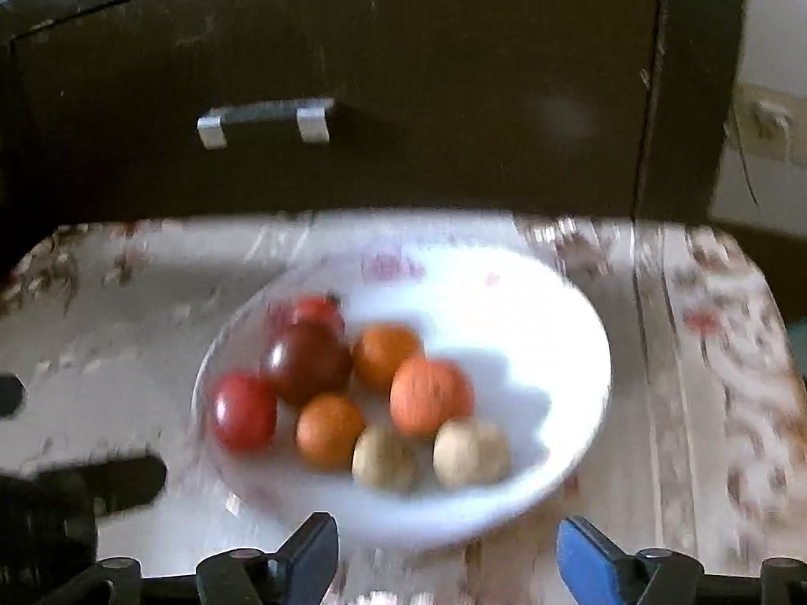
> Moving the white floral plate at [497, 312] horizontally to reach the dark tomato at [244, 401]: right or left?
left
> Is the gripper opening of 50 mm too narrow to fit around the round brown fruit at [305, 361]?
Nope.
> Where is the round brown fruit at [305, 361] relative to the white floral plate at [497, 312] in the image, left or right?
left
